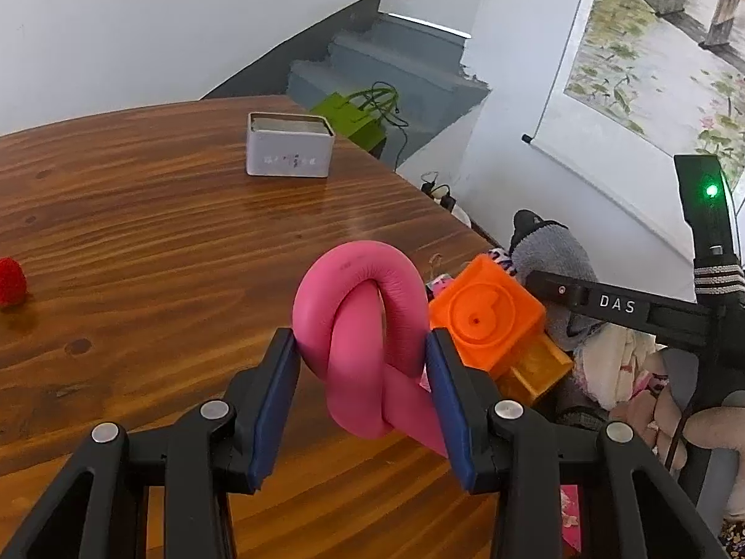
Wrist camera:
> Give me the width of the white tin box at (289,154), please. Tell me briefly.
About 11.0 centimeters, judging by the image.
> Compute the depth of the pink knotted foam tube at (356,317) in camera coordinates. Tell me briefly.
12.1 centimeters.
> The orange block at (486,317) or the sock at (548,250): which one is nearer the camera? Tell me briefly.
The orange block, by the look of it.
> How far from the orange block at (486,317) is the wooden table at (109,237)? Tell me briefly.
roughly 34.1 centimeters
